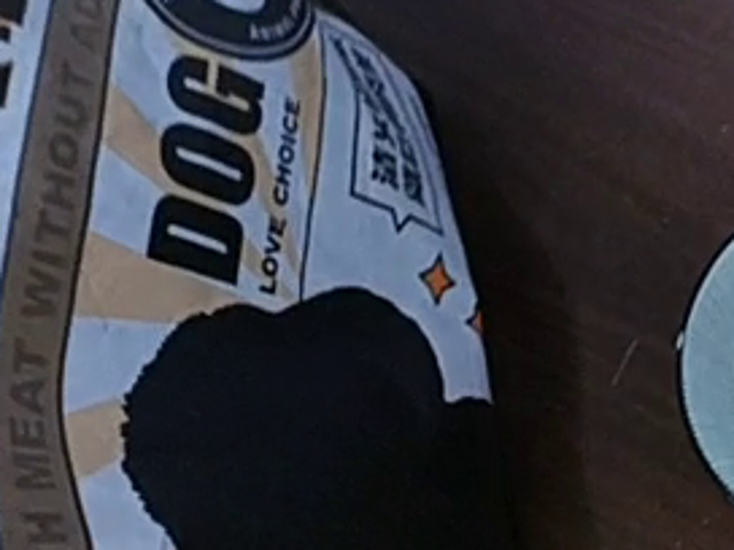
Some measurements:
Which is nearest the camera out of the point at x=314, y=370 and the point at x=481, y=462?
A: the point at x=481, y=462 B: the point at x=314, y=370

B

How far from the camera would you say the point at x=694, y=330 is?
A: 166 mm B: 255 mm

B

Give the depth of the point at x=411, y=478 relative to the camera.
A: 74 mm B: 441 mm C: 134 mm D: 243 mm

D

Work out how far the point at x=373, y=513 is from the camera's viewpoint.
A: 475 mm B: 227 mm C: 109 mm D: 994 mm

B

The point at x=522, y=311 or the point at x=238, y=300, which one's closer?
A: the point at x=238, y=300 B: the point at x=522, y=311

A

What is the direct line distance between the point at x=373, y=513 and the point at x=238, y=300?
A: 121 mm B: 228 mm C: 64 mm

C

